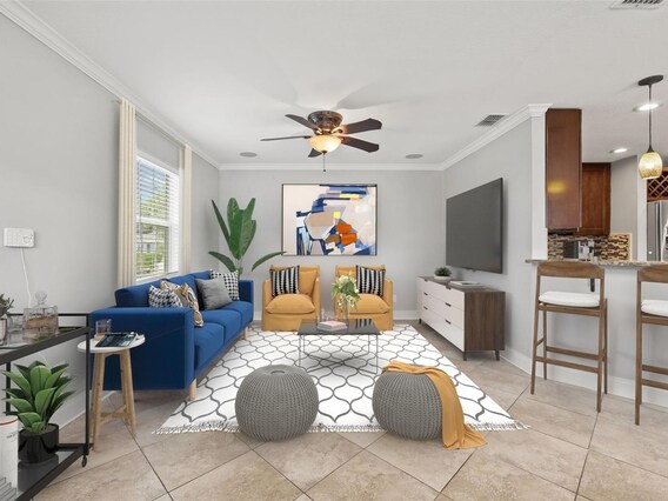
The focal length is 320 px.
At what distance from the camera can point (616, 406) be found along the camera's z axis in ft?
7.99

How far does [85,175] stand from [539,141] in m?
3.96

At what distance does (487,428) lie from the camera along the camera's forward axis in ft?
6.92

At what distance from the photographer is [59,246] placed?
2.16 metres

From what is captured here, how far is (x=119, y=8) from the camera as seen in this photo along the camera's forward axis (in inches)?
72.4

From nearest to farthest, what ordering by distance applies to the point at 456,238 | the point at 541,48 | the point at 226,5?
the point at 226,5 → the point at 541,48 → the point at 456,238

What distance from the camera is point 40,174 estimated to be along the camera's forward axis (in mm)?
2017

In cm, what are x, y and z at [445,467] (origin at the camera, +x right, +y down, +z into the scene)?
(60, 117, 172)

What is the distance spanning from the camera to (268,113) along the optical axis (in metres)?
3.21

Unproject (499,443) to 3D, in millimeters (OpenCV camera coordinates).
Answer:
(1001, 1173, 1944)

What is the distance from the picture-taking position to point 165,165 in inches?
144

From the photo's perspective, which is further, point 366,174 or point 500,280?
point 366,174

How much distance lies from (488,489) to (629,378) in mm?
1916

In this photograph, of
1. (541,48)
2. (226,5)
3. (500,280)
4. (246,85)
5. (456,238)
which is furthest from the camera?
(456,238)

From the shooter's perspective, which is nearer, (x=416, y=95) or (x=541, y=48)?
(x=541, y=48)

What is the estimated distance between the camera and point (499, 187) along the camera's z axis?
3574 mm

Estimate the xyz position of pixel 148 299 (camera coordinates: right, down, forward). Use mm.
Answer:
(-1533, 402, 2613)

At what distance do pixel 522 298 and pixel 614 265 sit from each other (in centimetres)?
82

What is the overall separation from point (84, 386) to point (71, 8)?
8.22 feet

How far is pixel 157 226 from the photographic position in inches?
142

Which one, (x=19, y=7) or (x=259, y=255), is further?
(x=259, y=255)

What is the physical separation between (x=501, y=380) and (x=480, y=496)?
1.64 meters

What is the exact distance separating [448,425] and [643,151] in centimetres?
513
